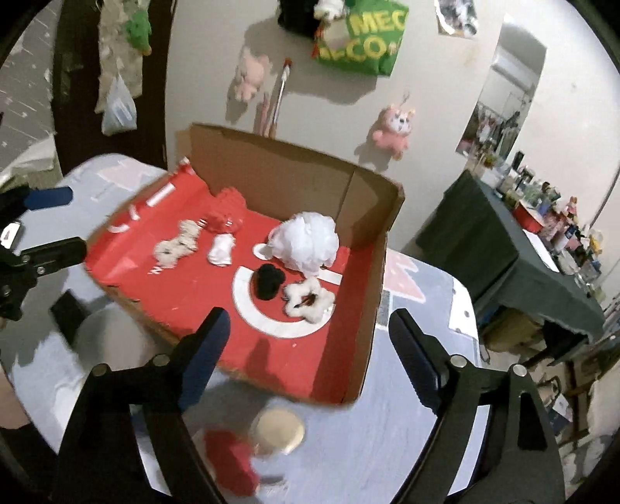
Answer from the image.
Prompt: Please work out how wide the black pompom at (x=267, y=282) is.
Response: roughly 3.5 centimetres

